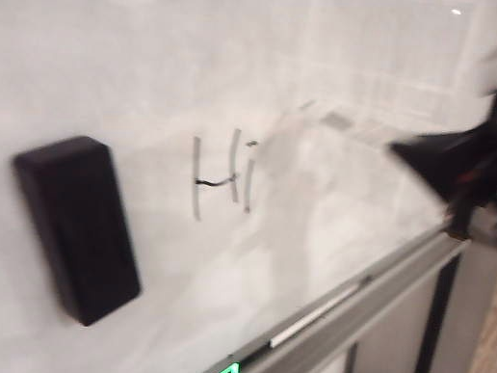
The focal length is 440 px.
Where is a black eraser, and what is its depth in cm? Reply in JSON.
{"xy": [75, 226], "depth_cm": 27.6}
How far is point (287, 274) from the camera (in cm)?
55.9
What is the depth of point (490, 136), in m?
0.34
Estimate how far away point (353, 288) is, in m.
0.74
